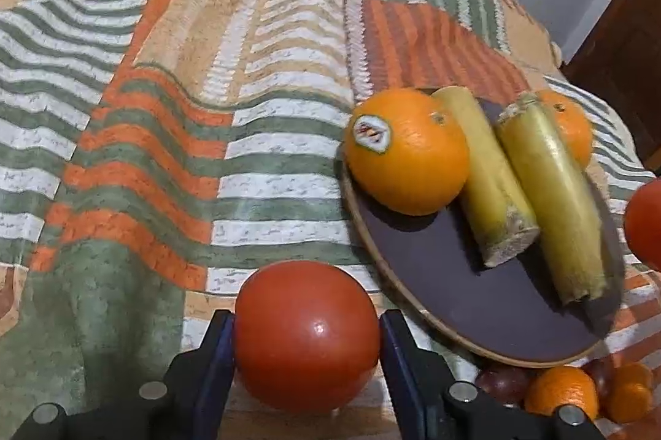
Query: Turning the picture 90 degrees anticlockwise into portrait, which half would hold the striped patchwork cloth at (48, 211), the top or bottom?
A: top B: bottom
Result: B
Query: To protect a centred gripper from the striped patchwork cloth at (48, 211), on which side should a bumper pad go, left or right?
A: left B: right
Result: A
Query: Switching sharp focus from the red tomato at (307, 338) to the small orange fruit at (406, 153), should the focus distance move farther or nearer?
A: farther B: nearer
Result: A
